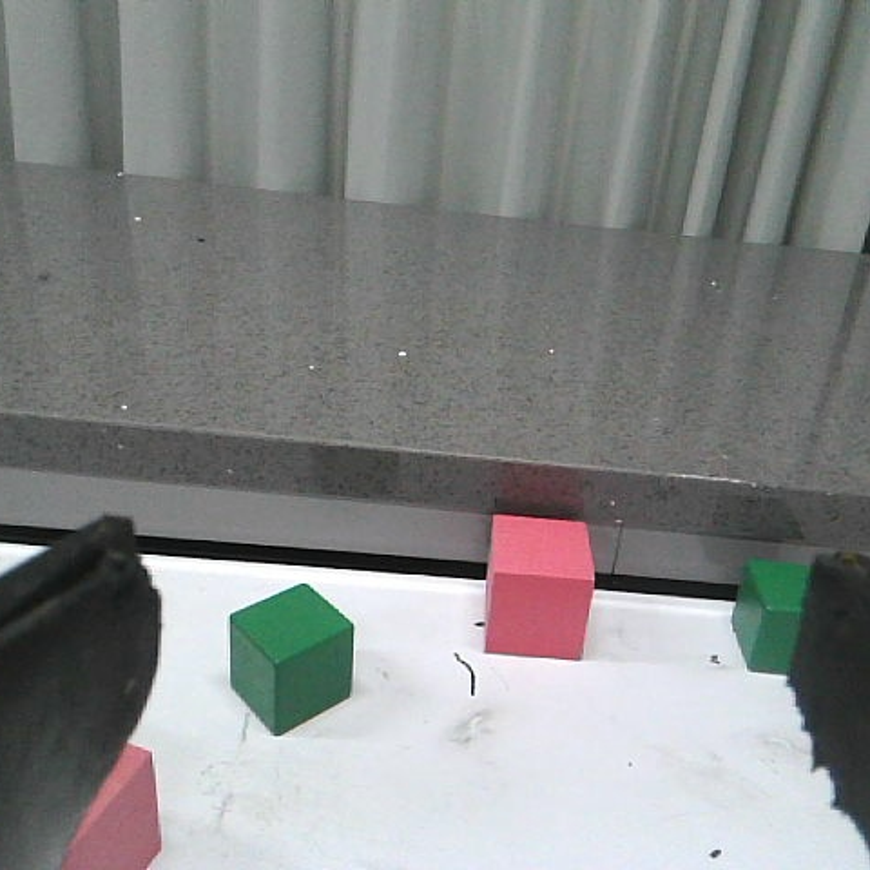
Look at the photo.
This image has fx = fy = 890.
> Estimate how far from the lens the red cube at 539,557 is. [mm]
The red cube at 539,557 sits about 522 mm away.
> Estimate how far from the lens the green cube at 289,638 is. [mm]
The green cube at 289,638 sits about 457 mm away.
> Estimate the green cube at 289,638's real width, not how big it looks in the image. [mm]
It measures about 75 mm.
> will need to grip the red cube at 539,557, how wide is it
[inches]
The red cube at 539,557: about 2.3 in.
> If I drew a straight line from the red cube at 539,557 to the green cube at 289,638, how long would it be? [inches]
I get 5.9 in.
